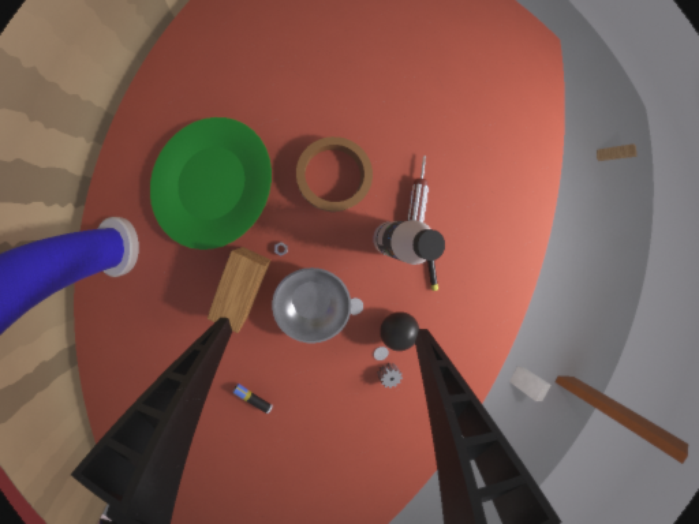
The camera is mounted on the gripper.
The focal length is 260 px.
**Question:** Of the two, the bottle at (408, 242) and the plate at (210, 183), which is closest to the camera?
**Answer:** The bottle is the nearer one.

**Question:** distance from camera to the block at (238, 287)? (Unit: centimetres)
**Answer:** Approximately 27.5 centimetres.

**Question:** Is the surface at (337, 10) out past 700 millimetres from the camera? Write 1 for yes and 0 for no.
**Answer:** 0

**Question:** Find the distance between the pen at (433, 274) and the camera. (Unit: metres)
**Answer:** Somewhere near 0.370 metres.

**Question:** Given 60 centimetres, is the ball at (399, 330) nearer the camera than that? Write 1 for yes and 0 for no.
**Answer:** 1

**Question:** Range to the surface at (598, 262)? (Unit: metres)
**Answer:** It's about 1.609 metres away.

